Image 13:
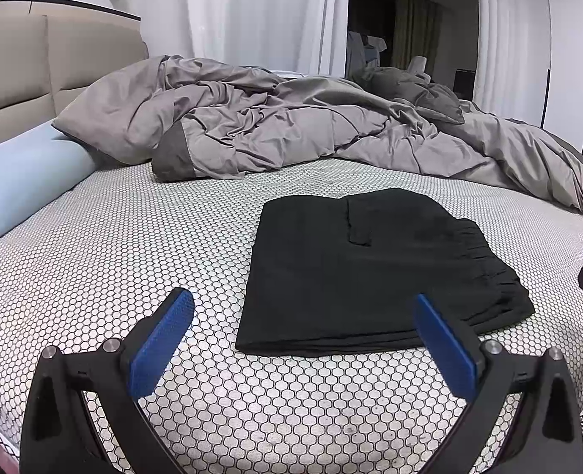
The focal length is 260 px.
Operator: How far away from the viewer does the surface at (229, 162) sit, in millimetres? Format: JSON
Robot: {"answer_mm": 641}
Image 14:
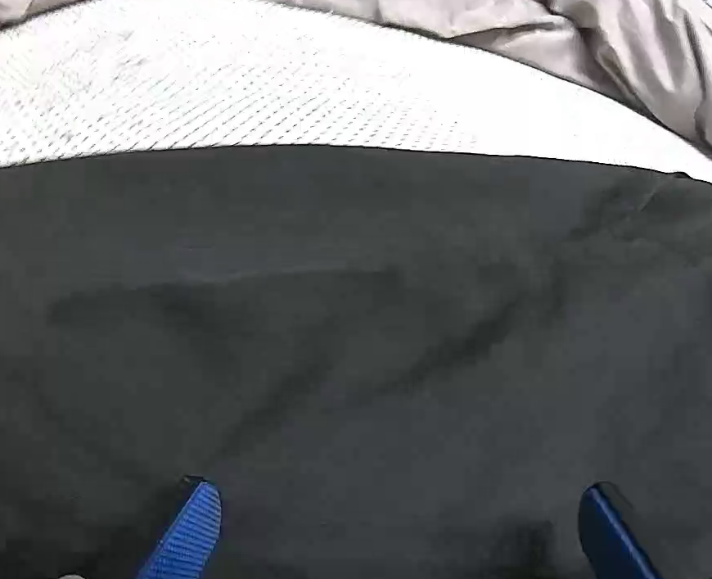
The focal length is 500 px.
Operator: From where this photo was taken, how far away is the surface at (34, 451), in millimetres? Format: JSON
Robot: {"answer_mm": 124}
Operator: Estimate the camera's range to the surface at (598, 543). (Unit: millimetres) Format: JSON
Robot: {"answer_mm": 92}
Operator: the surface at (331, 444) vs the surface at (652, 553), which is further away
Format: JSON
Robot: {"answer": "surface at (331, 444)"}
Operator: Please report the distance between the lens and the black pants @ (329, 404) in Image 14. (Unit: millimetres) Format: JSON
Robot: {"answer_mm": 155}
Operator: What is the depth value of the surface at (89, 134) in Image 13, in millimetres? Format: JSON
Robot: {"answer_mm": 557}
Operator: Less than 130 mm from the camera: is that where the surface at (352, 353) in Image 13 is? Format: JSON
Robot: {"answer": false}
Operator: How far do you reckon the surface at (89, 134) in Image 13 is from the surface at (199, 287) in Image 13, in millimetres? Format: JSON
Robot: {"answer_mm": 640}
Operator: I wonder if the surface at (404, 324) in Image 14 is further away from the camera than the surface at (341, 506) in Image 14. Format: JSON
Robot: {"answer": true}
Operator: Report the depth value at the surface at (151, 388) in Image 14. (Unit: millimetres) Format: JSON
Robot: {"answer_mm": 148}
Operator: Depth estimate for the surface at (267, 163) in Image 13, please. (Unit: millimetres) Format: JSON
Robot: {"answer_mm": 687}
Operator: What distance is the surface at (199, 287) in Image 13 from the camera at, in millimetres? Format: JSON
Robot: {"answer_mm": 321}
